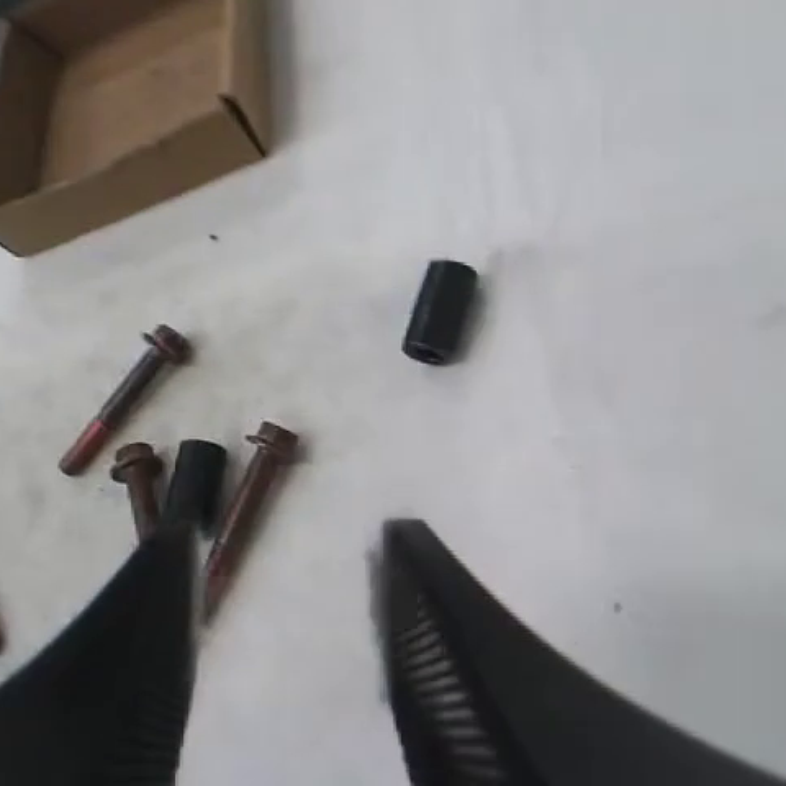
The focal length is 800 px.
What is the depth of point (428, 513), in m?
0.255
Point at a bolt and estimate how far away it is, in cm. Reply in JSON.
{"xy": [241, 500], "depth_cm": 27.9}
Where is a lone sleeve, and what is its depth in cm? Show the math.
Pixel: (438, 310)
Endpoints: (429, 365), (457, 262)
Apparent size = √((457 − 429)² + (365 − 262)²) = 107 px
Actual size ≈ 3.6 cm
Depth = focal length × actual size ÷ apparent size = 800 × 3.6 ÷ 107 = 26.9 cm
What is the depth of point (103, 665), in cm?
7.9
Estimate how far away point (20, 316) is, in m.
0.397
